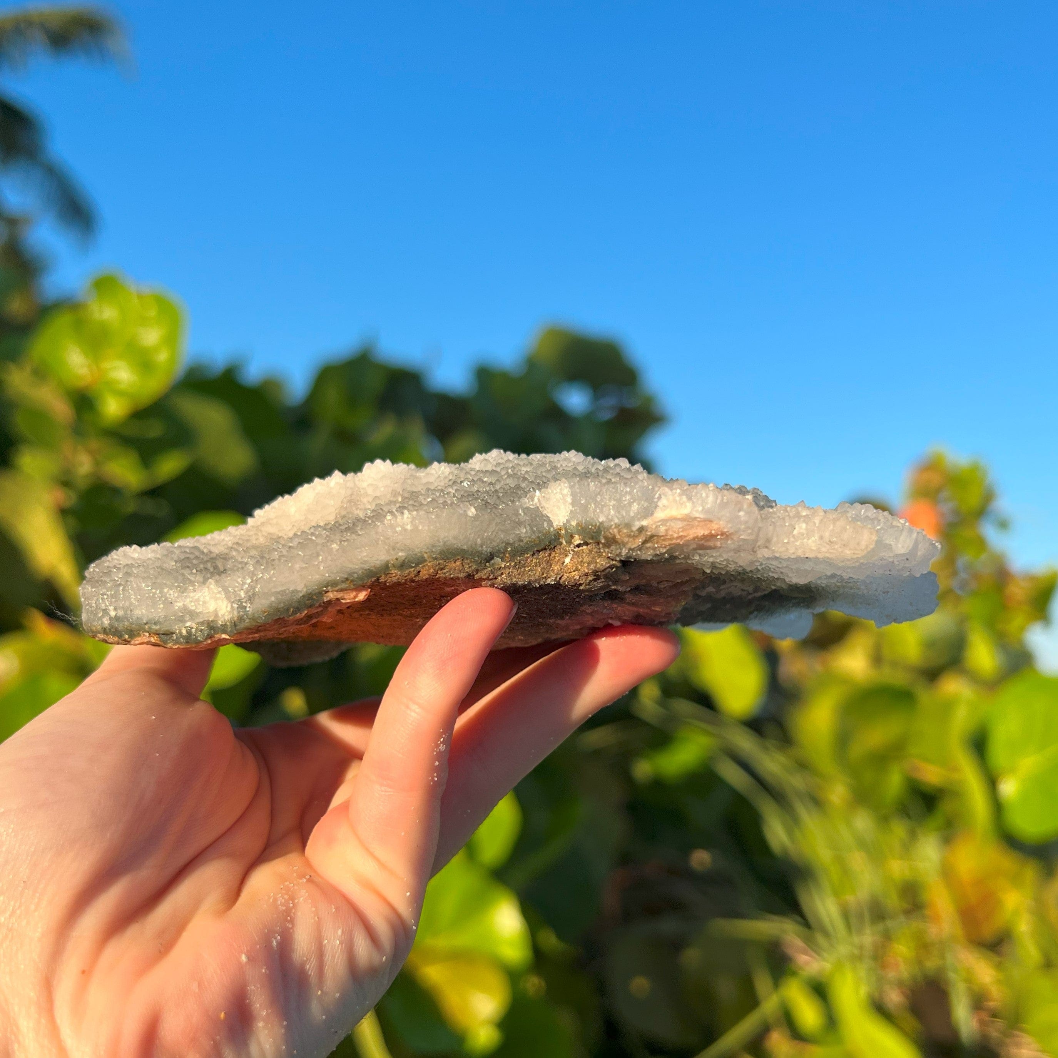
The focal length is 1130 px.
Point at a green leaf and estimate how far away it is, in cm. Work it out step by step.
Position in the image: (112, 347)
Edge pixels: (30, 349), (180, 345)
Apparent span = √((180 − 30)² + (349 − 345)²) = 150 px
Real span ≈ 13.0 cm
Depth = focal length × real span / apparent span = 1130 × 13.0 / 150 = 97.9 cm
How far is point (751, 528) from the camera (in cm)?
51.9
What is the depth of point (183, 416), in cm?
101.8
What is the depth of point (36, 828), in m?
0.55
